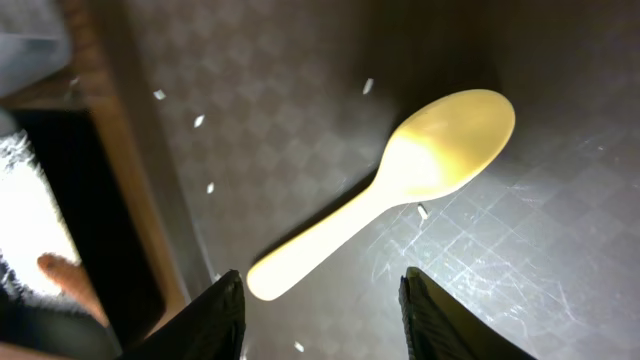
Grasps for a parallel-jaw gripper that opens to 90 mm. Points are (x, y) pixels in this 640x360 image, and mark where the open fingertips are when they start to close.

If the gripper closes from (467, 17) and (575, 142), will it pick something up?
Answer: No

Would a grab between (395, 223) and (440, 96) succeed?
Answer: No

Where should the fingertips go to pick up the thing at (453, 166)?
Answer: [[369, 115], [464, 216]]

